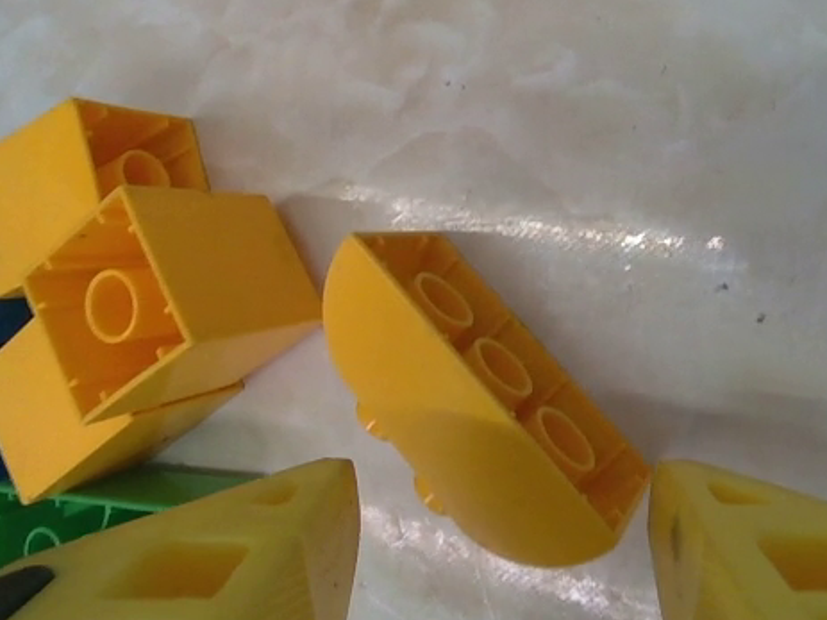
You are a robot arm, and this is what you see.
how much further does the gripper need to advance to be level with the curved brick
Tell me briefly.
Estimated 0.018 m.
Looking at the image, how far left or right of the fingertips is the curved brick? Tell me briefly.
0.003 m left to line up with the curved brick.
